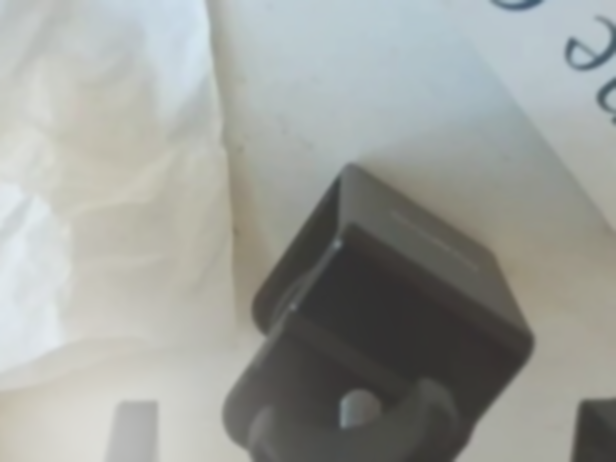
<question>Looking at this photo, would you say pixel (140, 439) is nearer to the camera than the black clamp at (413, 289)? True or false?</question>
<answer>true</answer>
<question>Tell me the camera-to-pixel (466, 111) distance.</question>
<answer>25.4 centimetres</answer>
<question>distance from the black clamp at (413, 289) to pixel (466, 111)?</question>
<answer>7.5 centimetres</answer>
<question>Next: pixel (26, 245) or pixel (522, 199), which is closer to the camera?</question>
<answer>pixel (26, 245)</answer>
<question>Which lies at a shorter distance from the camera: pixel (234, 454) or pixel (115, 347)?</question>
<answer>pixel (115, 347)</answer>
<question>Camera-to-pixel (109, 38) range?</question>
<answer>24.9 centimetres</answer>
